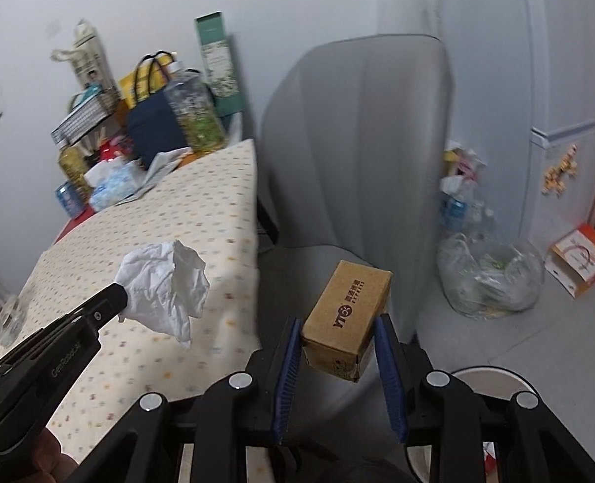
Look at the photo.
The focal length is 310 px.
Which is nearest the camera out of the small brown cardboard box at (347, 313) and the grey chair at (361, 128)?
The small brown cardboard box.

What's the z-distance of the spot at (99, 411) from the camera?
0.224 m.

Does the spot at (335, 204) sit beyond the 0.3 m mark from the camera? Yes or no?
Yes.

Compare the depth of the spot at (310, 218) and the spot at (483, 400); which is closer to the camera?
The spot at (483, 400).

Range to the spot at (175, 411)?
0.071 m.

